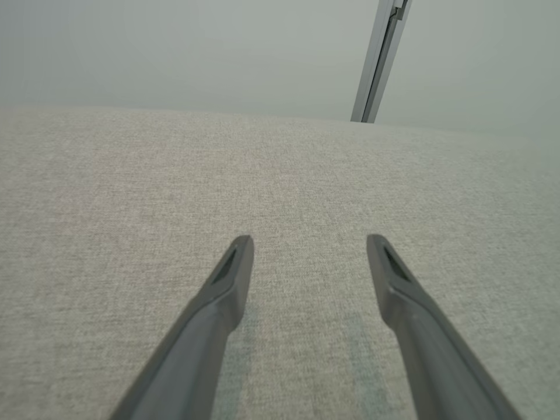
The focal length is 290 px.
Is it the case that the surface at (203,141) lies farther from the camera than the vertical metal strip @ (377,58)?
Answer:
No.
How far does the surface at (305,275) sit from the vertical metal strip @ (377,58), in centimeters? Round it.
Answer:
The distance is about 61 centimeters.
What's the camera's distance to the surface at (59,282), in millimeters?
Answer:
The depth is 135 millimeters.
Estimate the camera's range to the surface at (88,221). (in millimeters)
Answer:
Roughly 167 millimeters.
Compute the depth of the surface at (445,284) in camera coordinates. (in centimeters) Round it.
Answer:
Roughly 14 centimeters.
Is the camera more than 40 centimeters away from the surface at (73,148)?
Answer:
No.
